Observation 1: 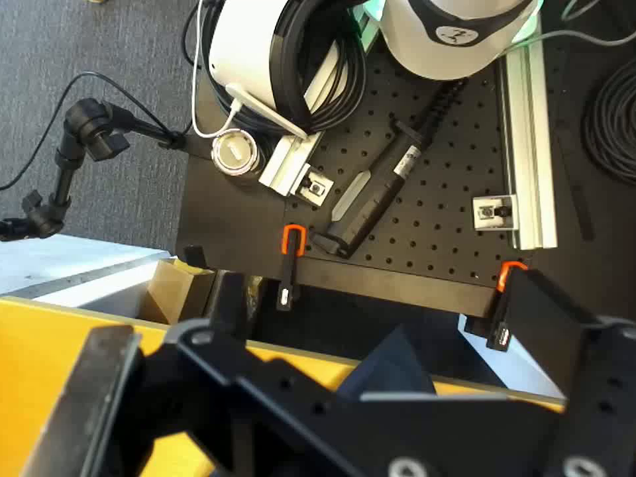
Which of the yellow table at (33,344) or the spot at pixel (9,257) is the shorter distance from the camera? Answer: the yellow table at (33,344)
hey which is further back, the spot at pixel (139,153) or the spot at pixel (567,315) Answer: the spot at pixel (139,153)
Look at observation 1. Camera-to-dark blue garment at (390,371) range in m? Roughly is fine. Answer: 0.62 m
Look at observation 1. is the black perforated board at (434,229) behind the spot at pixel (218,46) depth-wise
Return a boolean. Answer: true
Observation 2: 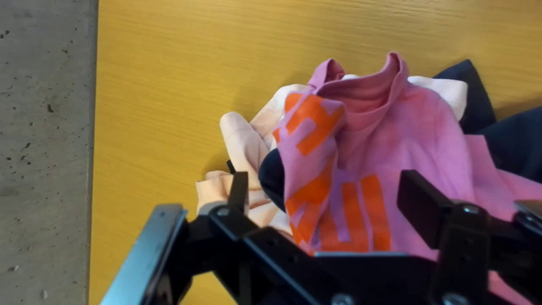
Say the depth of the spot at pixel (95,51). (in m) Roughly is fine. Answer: 0.42 m
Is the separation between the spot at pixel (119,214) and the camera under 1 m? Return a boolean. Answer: true
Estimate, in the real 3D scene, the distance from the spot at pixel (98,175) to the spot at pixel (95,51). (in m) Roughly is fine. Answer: 0.17 m
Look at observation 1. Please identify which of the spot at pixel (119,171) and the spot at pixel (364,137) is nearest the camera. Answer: the spot at pixel (364,137)
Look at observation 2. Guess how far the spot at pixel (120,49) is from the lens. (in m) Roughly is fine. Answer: 0.40 m
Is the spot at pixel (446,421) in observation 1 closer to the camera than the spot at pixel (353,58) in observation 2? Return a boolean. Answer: true
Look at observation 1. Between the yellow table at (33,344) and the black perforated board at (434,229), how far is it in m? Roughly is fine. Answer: 0.57 m
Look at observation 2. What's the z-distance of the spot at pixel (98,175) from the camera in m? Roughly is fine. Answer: 0.45 m
